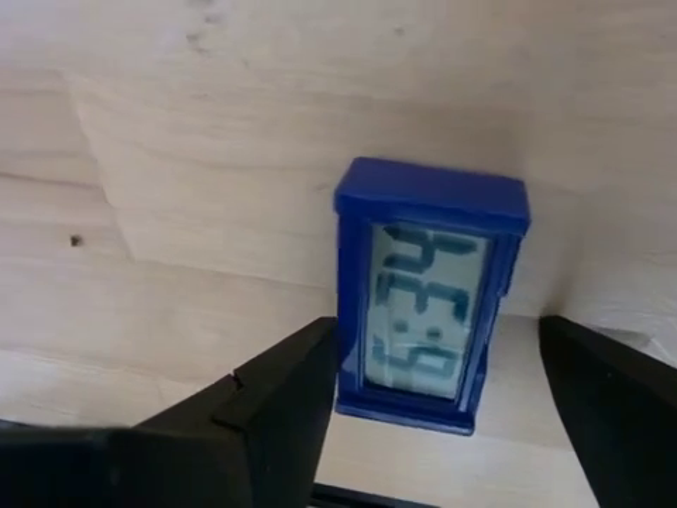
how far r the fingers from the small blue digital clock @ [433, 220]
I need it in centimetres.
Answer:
3.9 centimetres
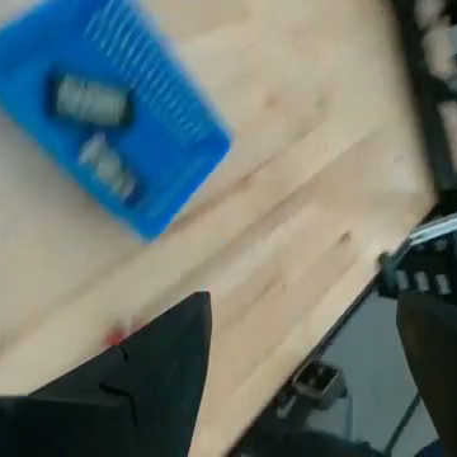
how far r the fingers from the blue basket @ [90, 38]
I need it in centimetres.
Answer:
29.7 centimetres
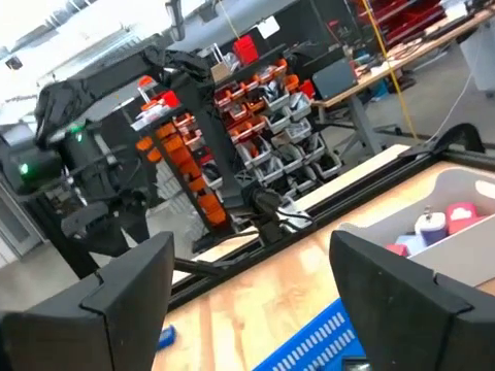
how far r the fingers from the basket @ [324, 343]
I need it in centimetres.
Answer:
34.5 centimetres
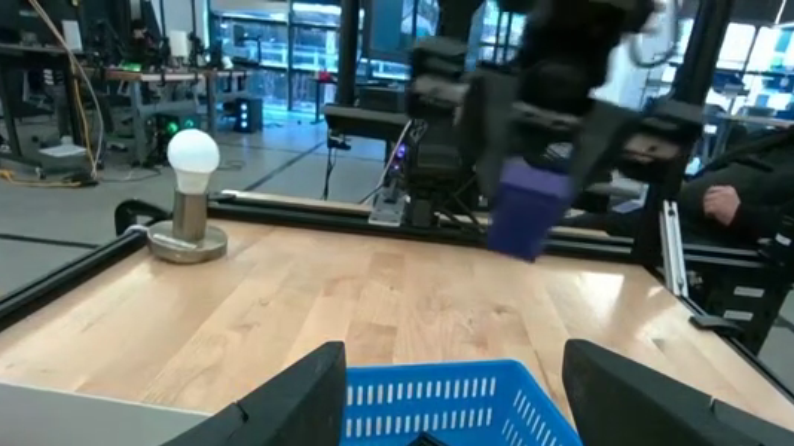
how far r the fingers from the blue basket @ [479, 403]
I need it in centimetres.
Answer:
26.1 centimetres
